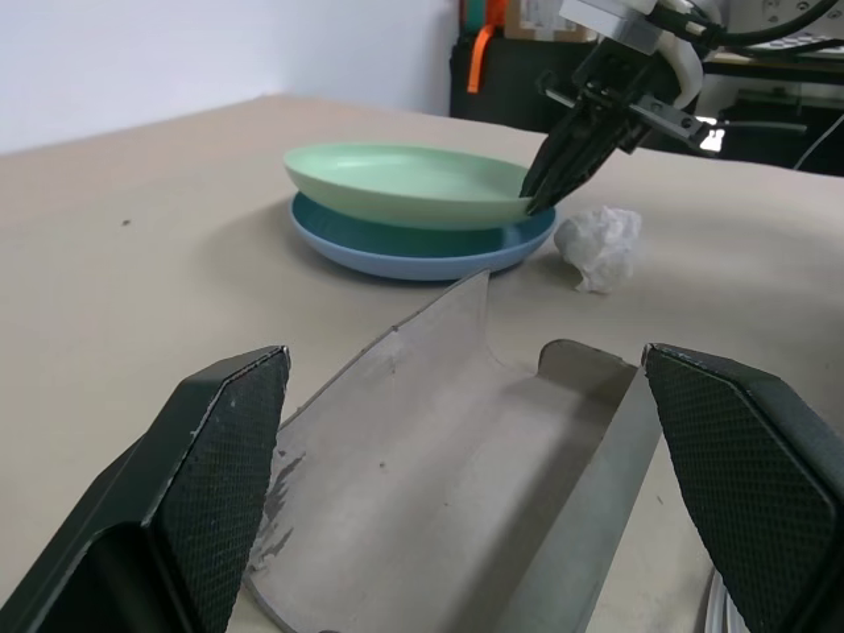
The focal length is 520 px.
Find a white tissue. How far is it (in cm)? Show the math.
Position in the image: (596, 240)
Edge pixels: (590, 290), (601, 207)
Size in the image = √((601 - 590)² + (290 - 207)²) = 84 px
True size ≈ 5.2 cm
Depth = focal length × true size / size in the image = 520 × 5.2 / 84 = 32.2 cm
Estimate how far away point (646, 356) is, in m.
0.102
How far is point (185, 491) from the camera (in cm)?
6.1
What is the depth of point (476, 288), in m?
0.222
